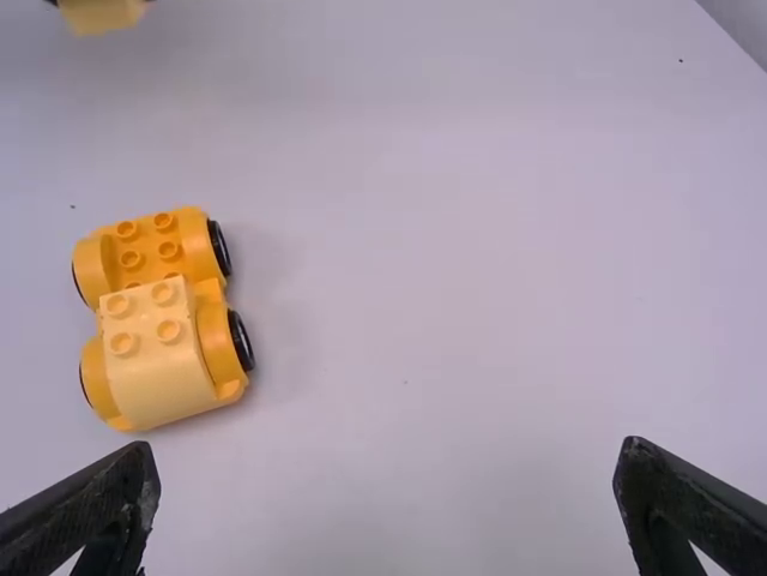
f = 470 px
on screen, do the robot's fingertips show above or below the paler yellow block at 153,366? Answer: Below.
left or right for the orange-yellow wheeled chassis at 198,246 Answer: Left.
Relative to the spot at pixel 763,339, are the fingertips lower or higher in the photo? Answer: Lower.
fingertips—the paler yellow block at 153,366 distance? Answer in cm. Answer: 11.1 centimeters.
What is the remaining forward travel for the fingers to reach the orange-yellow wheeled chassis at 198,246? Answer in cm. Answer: 11.7 centimeters.
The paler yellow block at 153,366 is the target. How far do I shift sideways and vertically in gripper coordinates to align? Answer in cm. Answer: Left 8.4 centimeters, down 2.4 centimeters.
